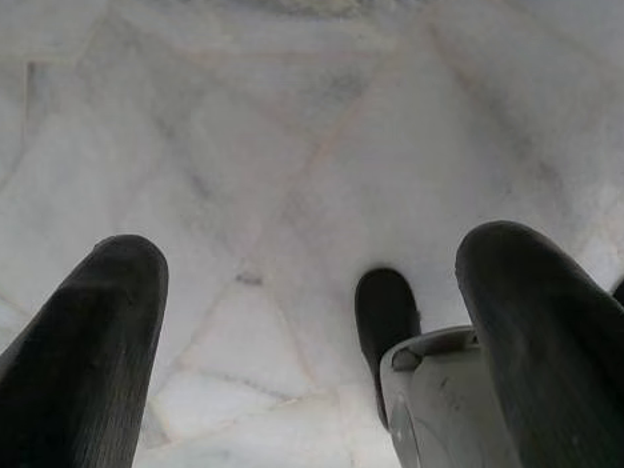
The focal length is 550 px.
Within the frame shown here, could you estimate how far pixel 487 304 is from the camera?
9.6 centimetres

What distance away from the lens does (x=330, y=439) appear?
653mm

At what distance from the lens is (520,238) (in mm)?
98

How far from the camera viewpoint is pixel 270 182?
0.650 meters

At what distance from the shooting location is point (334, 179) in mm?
646

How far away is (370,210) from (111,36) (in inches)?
15.14

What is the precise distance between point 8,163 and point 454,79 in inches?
22.06

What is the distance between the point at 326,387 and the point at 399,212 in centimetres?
22.6

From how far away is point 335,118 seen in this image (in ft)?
2.116

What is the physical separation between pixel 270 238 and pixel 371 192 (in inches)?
5.18

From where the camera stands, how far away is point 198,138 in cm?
65.4

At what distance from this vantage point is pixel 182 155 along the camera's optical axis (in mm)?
656

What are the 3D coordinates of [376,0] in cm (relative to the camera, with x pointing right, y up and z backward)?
(7.5, 27.4, -64.1)

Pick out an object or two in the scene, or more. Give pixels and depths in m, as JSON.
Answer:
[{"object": "floor", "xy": [250, 118], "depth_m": 0.650}]

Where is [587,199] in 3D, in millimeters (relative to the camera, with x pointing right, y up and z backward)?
(315, 40, -638)
